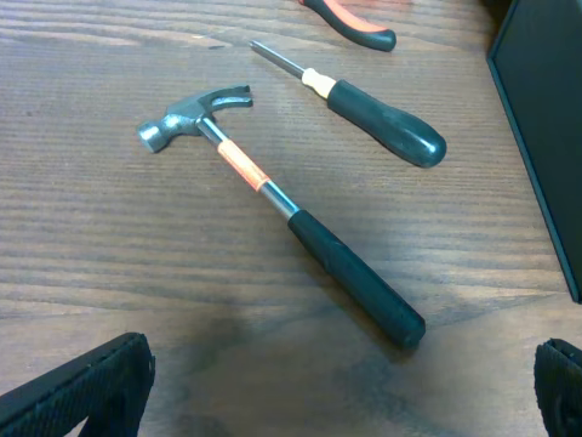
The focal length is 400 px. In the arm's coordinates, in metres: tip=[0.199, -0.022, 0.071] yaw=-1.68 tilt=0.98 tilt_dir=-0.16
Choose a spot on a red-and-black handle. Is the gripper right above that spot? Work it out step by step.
Red-and-black handle: pixel (371, 35)
Going straight down, the gripper lands at: (329, 395)
Gap right in the image ≈ 0.022 m
Gap up in the image ≈ 0.222 m
Image right, in the arm's axes = (cos(yaw), sin(yaw)) = (cos(-1.68), sin(-1.68)) = (-0.109, -0.994)
Image up, in the arm's axes = (-sin(yaw), cos(yaw)) = (0.994, -0.109)
Move = gap right × image right + gap up × image up = 0.022 × (-0.109, -0.994) + 0.222 × (0.994, -0.109) = (0.218, -0.046) m
Target = tip + move = (0.199, -0.022) + (0.218, -0.046) = (0.417, -0.068) m
Length of the move = √(0.218² + (-0.046)²) = 0.223 m
Lined up (within 0.02 m)? 0.223 ≥ 0.02, so no
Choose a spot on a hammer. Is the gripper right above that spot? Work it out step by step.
Hammer: pixel (188, 120)
Going straight down, the gripper lands at: (329, 395)
Gap right in the image ≈ -0.081 m
Gap up in the image ≈ 0.136 m
Image right, in the arm's axes = (cos(yaw), sin(yaw)) = (cos(-1.68), sin(-1.68)) = (-0.109, -0.994)
Image up, in the arm's axes = (-sin(yaw), cos(yaw)) = (0.994, -0.109)
Move = gap right × image right + gap up × image up = -0.081 × (-0.109, -0.994) + 0.136 × (0.994, -0.109) = (0.144, 0.066) m
Target = tip + move = (0.199, -0.022) + (0.144, 0.066) = (0.343, 0.044) m
Length of the move = √(0.144² + 0.066²) = 0.158 m
Lined up (within 0.02 m)? 0.158 ≥ 0.02, so no
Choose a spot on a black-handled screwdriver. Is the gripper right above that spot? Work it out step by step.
Black-handled screwdriver: pixel (400, 131)
Going straight down, the gripper lands at: (329, 395)
Gap right in the image ≈ 0.036 m
Gap up in the image ≈ 0.133 m
Image right, in the arm's axes = (cos(yaw), sin(yaw)) = (cos(-1.68), sin(-1.68)) = (-0.109, -0.994)
Image up, in the arm's axes = (-sin(yaw), cos(yaw)) = (0.994, -0.109)
Move = gap right × image right + gap up × image up = 0.036 × (-0.109, -0.994) + 0.133 × (0.994, -0.109) = (0.128, -0.050) m
Target = tip + move = (0.199, -0.022) + (0.128, -0.050) = (0.327, -0.072) m
Length of the move = √(0.128² + (-0.050)²) = 0.137 m
Lined up (within 0.02 m)? 0.137 ≥ 0.02, so no
